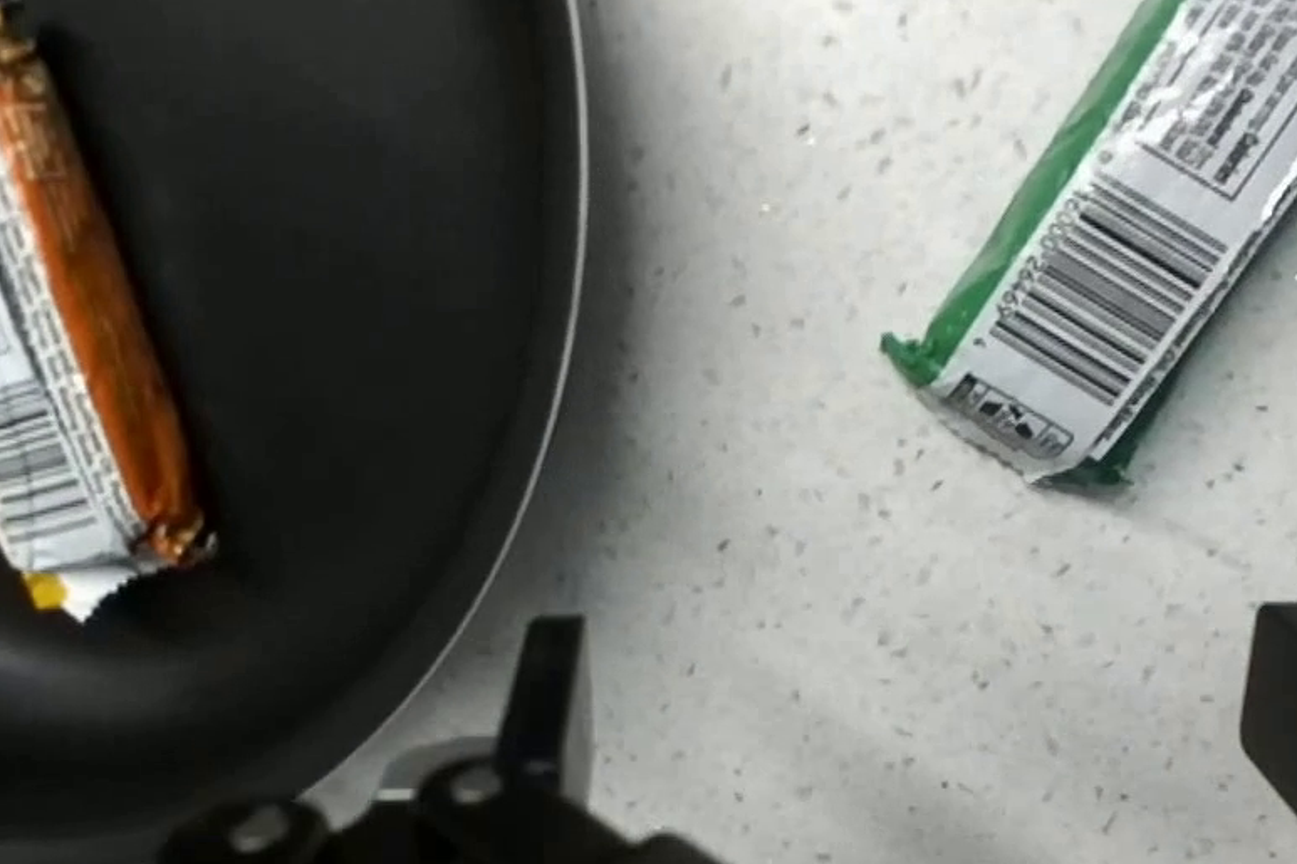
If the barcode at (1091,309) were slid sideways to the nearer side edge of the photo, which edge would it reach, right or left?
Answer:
Right
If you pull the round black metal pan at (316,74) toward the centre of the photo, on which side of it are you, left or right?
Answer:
Right
